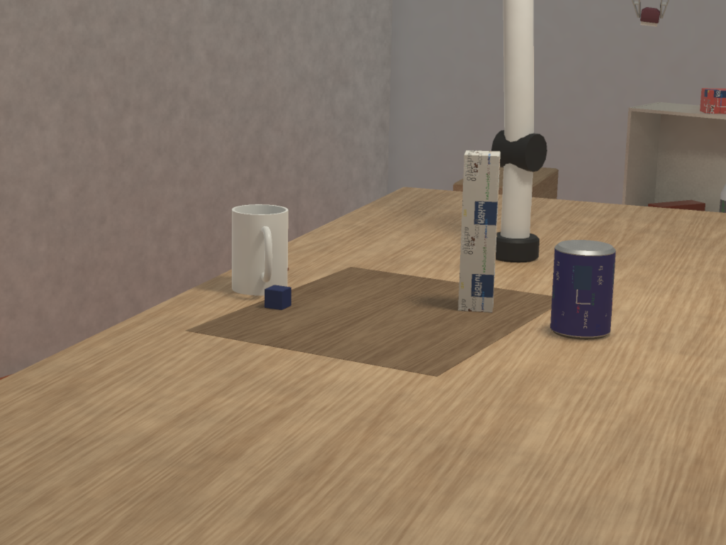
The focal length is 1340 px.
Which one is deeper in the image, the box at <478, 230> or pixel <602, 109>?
pixel <602, 109>
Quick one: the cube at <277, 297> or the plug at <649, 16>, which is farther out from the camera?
plug
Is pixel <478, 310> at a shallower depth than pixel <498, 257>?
yes
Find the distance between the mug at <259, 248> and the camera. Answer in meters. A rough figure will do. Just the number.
1.8
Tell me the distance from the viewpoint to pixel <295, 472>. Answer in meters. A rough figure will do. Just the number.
1.2
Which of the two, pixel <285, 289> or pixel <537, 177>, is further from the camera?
pixel <537, 177>
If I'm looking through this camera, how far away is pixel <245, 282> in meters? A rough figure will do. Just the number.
1.8
